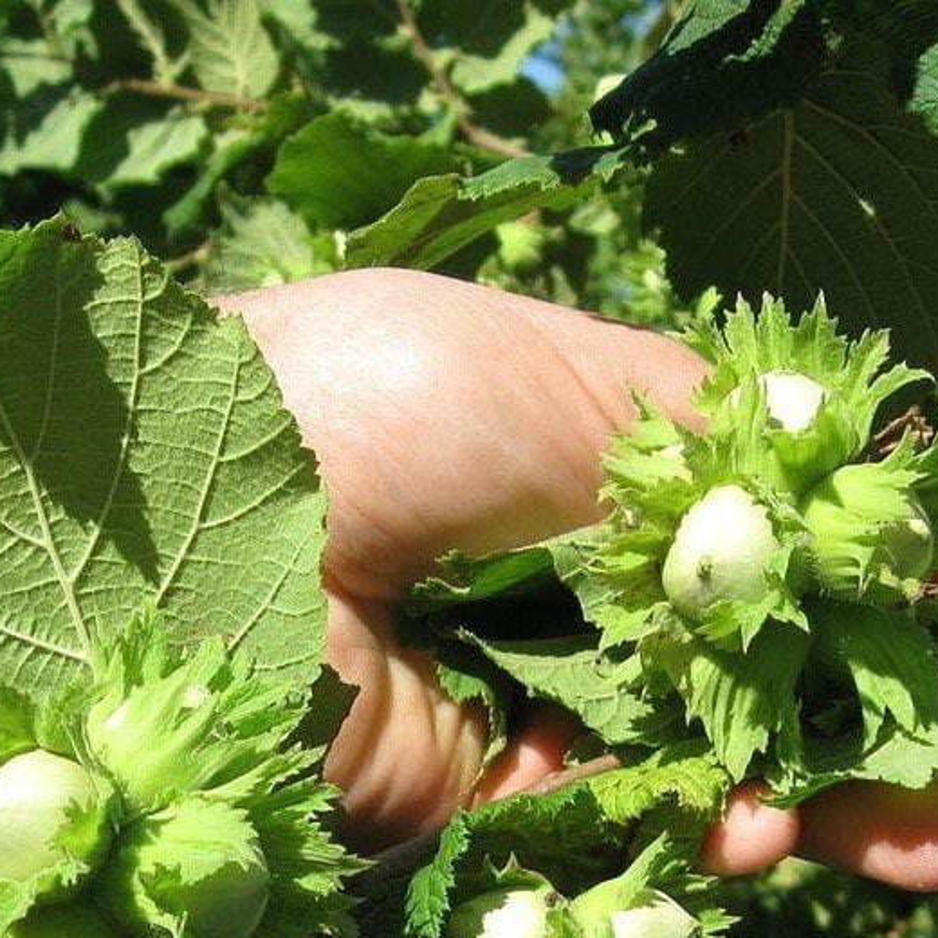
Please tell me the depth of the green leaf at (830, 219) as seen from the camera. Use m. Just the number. 0.414
